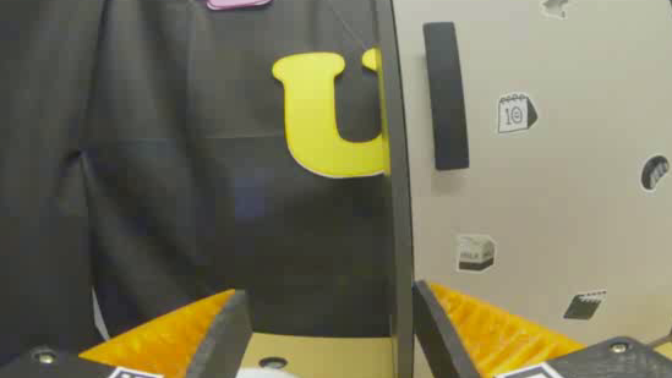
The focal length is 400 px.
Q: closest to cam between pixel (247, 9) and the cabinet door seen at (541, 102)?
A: the cabinet door seen at (541, 102)
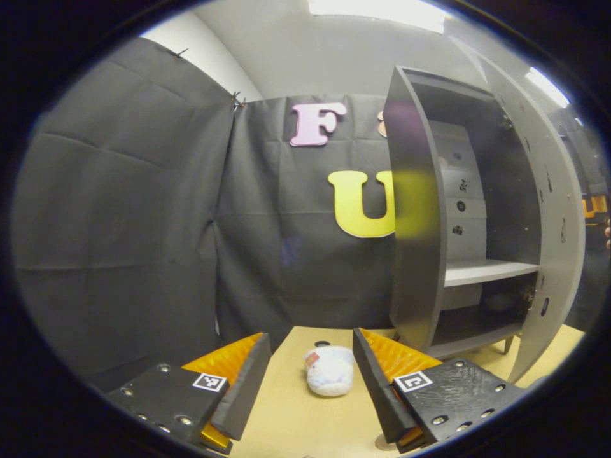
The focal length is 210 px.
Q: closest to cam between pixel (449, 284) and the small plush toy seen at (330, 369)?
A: pixel (449, 284)
